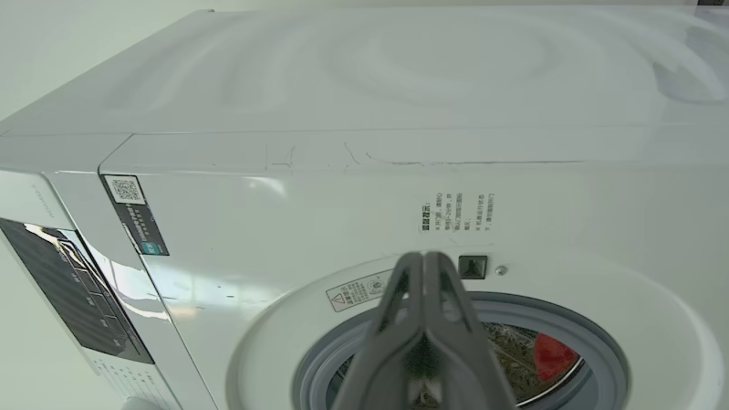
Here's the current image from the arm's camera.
depth order pixel (328, 350) vs pixel (230, 142) - farther: Pixel (328, 350)
lens-to-pixel (308, 139) distance: 12.7 inches
d(pixel (230, 142), pixel (465, 123)): 6.5 inches
pixel (465, 123) depth value: 13.0 inches
pixel (328, 350) distance from pixel (300, 282): 4.0 inches
pixel (308, 139) to pixel (638, 38) straight line: 17.5 inches
